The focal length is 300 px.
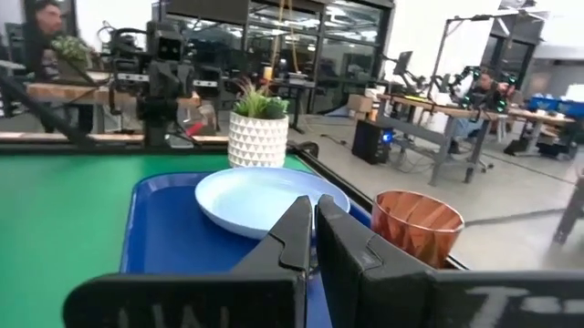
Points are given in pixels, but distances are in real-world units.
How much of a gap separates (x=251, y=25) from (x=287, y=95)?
1.312 metres

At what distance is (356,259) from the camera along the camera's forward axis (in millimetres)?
63

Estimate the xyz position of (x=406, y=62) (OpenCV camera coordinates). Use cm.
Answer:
(171.4, -150.0, 439.4)

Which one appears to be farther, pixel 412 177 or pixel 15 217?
pixel 412 177

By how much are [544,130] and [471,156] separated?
119.94 inches

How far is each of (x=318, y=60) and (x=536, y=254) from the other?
432.6 cm

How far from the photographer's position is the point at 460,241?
2272 mm

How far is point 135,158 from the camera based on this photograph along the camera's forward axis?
66.9cm

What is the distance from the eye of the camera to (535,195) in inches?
137.11

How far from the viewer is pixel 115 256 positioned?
351 millimetres

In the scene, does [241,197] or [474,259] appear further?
[474,259]

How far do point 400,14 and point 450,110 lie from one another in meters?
2.857

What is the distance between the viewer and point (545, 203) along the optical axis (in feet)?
10.672

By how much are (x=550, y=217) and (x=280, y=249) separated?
12.710 feet

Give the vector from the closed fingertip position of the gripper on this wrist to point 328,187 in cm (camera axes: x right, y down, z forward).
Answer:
(6.2, 2.7, 46.1)

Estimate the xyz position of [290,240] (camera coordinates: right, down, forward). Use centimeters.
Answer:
(0.0, 1.8, 7.1)

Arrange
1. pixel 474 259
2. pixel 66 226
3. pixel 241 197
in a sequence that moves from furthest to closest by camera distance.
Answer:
pixel 474 259, pixel 241 197, pixel 66 226

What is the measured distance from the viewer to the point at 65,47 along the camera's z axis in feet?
5.780

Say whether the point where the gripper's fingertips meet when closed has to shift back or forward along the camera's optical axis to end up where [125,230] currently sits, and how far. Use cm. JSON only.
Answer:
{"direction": "forward", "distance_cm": 26.2}

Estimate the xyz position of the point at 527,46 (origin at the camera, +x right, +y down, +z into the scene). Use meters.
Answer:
(4.192, -2.063, 5.208)

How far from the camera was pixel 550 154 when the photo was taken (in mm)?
5295

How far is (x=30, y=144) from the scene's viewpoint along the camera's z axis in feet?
2.090

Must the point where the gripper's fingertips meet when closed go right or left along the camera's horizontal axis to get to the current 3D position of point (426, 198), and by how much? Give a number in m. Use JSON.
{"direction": "right", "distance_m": 0.149}

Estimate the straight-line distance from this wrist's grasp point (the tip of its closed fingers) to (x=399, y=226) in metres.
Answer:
0.200

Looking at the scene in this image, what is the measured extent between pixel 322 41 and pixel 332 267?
5.766m

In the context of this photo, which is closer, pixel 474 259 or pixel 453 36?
pixel 474 259

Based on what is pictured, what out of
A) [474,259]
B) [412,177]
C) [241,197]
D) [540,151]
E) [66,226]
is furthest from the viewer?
[540,151]
